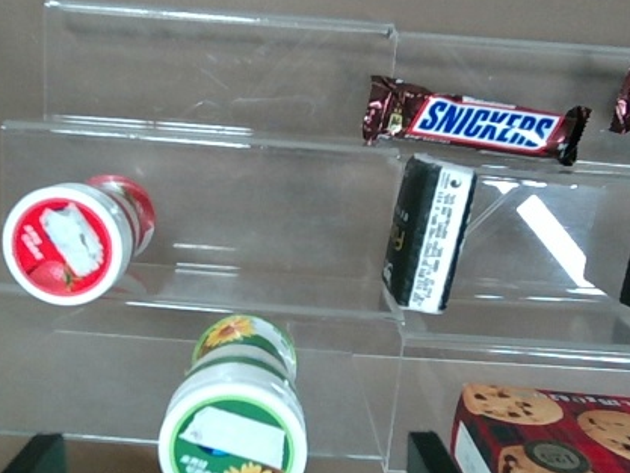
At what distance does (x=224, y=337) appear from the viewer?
0.864 feet

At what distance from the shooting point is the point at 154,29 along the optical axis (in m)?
0.399

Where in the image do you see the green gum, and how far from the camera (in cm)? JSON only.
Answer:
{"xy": [233, 438], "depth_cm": 20.6}

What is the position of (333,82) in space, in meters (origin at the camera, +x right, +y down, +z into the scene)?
(0.012, -0.109, 0.413)

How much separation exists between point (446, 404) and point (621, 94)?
0.245 m

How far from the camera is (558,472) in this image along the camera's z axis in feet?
0.752

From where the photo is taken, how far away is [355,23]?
1.338 ft

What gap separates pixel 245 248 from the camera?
0.405m

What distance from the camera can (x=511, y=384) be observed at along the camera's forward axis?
302 millimetres

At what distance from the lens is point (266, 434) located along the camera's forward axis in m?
0.208

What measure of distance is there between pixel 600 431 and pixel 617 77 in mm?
272

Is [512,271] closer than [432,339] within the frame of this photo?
No

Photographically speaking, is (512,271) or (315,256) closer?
(315,256)

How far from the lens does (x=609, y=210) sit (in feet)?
1.435

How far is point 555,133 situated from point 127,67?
0.291 metres

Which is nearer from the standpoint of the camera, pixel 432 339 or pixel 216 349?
pixel 216 349

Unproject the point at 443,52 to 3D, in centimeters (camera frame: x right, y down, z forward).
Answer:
(9.0, -12.9, 41.5)

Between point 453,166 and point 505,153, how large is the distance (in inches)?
4.46
